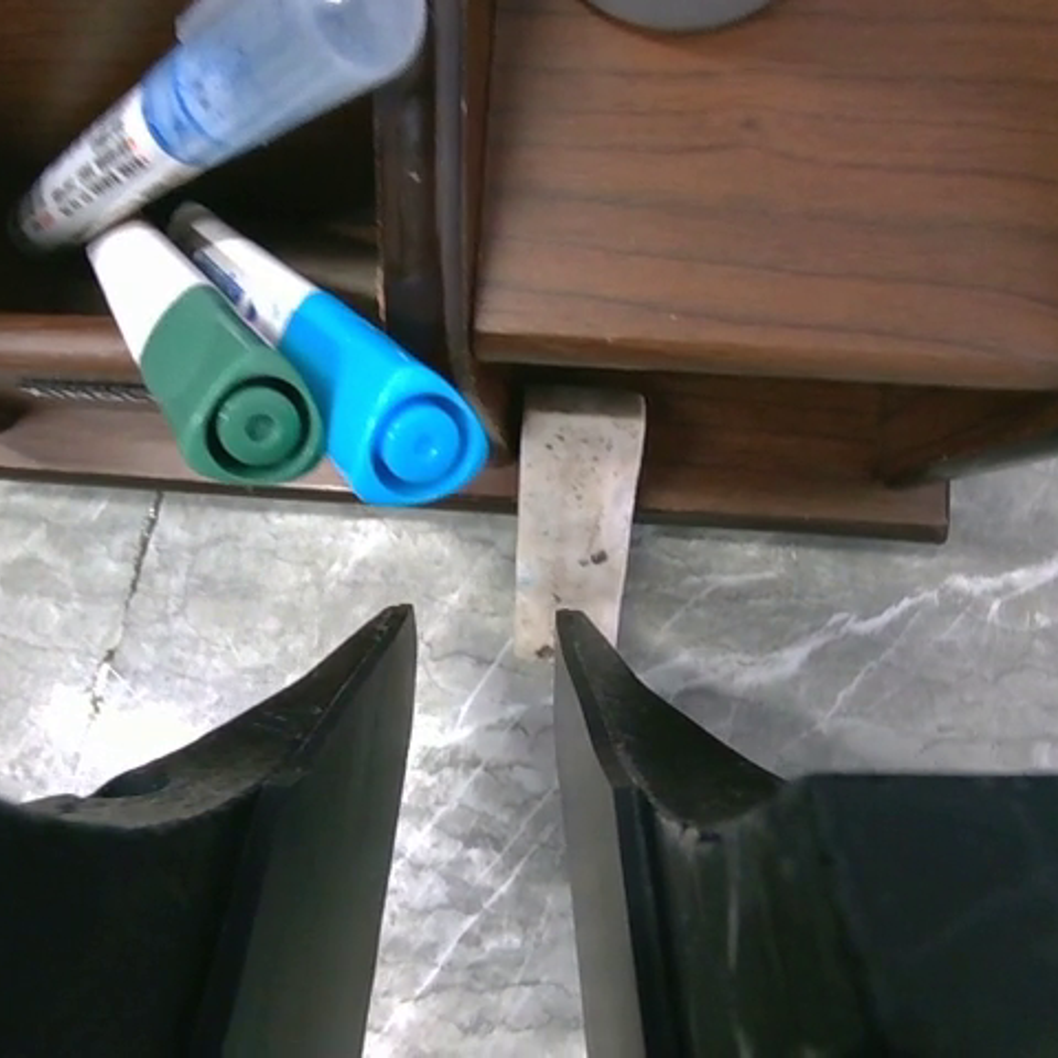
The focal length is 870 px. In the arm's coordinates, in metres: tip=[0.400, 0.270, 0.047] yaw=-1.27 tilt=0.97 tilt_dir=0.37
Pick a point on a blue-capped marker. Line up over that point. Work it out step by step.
Blue-capped marker: at (408, 441)
Spot straight below the gripper: (501, 626)
Error right in the picture ≈ 0.006 m, after correcting for the viewing angle (in raw pixels, the point is left of the landing spot)
Error up in the picture ≈ 0.018 m
Picture right, in the arm's axes = (cos(yaw), sin(yaw)) = (cos(-1.27), sin(-1.27)) = (0.296, -0.955)
Picture up, in the arm's axes = (-sin(yaw), cos(yaw)) = (0.955, 0.296)
Move = error right × picture right + error up × picture up = 0.006 × (0.296, -0.955) + 0.018 × (0.955, 0.296) = (0.019, 0.000) m
Goal = tip + move = (0.400, 0.270) + (0.019, 0.000) = (0.419, 0.270) m
Distance to move = √(0.019² + 0.000²) = 0.019 m
Lined up before the move (within 0.02 m)? 0.019 < 0.02, so yes
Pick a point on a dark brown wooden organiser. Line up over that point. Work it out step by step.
Dark brown wooden organiser: at (858, 232)
Spot straight below the gripper: (501, 626)
Error right in the picture ≈ 0.050 m
Error up in the picture ≈ 0.045 m
Picture right, in the arm's axes = (cos(yaw), sin(yaw)) = (cos(-1.27), sin(-1.27)) = (0.296, -0.955)
Picture up, in the arm's axes = (-sin(yaw), cos(yaw)) = (0.955, 0.296)
Move = error right × picture right + error up × picture up = 0.050 × (0.296, -0.955) + 0.045 × (0.955, 0.296) = (0.058, -0.034) m
Goal = tip + move = (0.400, 0.270) + (0.058, -0.034) = (0.458, 0.236) m
Distance to move = √(0.058² + (-0.034)²) = 0.067 m
Lined up before the move (within 0.02 m)? 0.067 ≥ 0.02, so no
